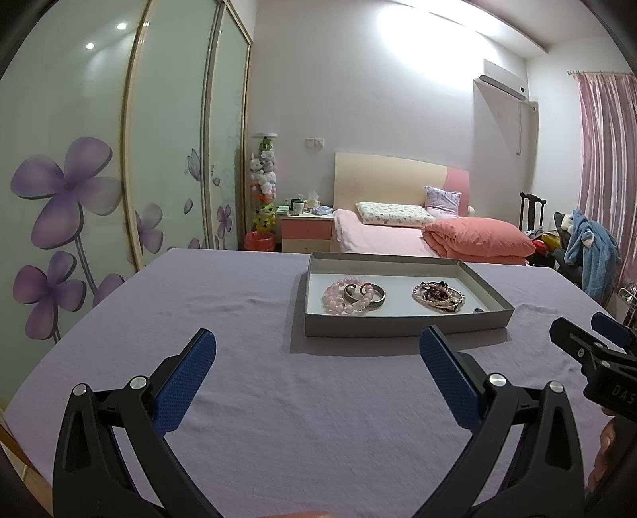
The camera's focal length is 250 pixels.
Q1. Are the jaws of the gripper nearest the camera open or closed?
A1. Open

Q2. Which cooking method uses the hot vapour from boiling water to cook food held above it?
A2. Steaming

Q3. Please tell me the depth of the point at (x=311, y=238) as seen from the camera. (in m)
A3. 2.12m

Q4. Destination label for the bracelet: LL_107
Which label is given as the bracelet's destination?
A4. LL_107

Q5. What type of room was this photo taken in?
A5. A bedroom

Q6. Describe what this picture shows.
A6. A black gripper with blue pads reaches over a cloth-covered table toward a shallow grey box of bracelets, with a pink bed and a flower-decorated wardrobe behind.

